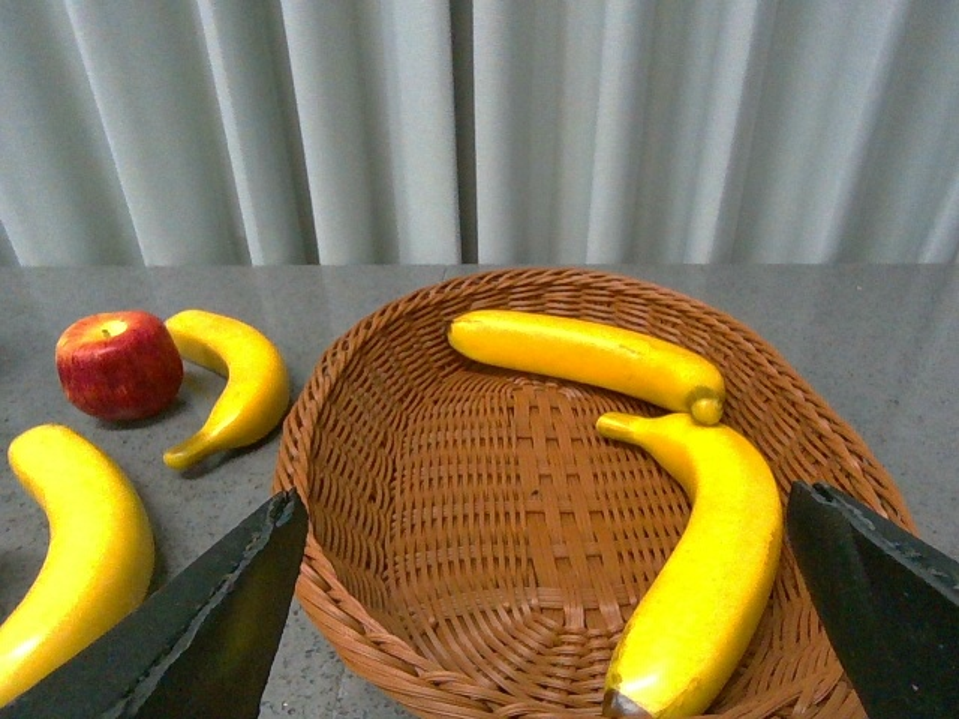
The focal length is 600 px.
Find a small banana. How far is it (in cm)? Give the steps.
Pixel: (640, 366)
Opposite edges: (454, 317), (724, 393)
Apparent size = sqrt((724 - 454)^2 + (393 - 317)^2) = 280 px
True size ≈ 17.7 cm
Depth = focal length * true size / apparent size = 600 * 17.7 / 280 = 37.9 cm
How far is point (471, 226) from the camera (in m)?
0.644
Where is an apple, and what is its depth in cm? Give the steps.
Pixel: (117, 358)
Opposite edges: (112, 311), (126, 420)
Apparent size = sqrt((126 - 112)^2 + (420 - 311)^2) = 110 px
True size ≈ 7.1 cm
Depth = focal length * true size / apparent size = 600 * 7.1 / 110 = 38.7 cm
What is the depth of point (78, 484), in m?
0.281
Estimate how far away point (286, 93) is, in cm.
59.3
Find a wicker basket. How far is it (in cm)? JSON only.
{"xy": [487, 545], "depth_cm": 28.4}
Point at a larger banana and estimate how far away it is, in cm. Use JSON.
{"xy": [95, 575], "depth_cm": 23.3}
